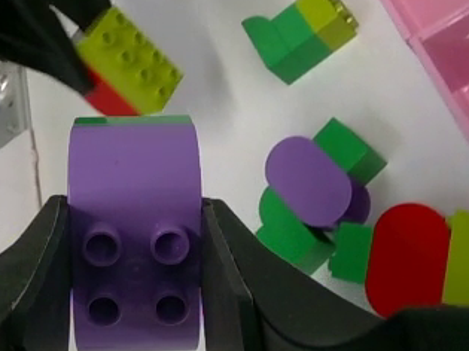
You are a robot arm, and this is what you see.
Given the green lego at pixel (338, 142), is the purple block at pixel (133, 173) left or right of it in the image?
left

In this wrist-camera image, is the green lego at pixel (338, 142) farther from the camera than the purple block at pixel (133, 173) or closer to it?
farther

In this gripper camera view, is the green lego at pixel (338, 142) too wide to fit between fingers that open to 0.04 metres? Reply YES or NO.
NO

